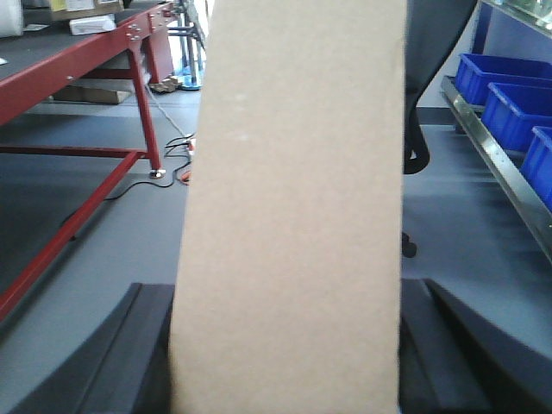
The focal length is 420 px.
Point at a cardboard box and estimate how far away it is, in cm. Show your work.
Pixel: (293, 216)
Edge pixels: (187, 204), (401, 209)
Span in pixels = sqrt((401 - 187)**2 + (209 - 204)**2) = 214 px
Real span ~ 4.3 cm
Depth = focal length * real span / span in pixels = 420 * 4.3 / 214 = 8.4 cm
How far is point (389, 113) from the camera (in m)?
0.088
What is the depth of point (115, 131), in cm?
270.6
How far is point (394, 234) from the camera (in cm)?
8.4
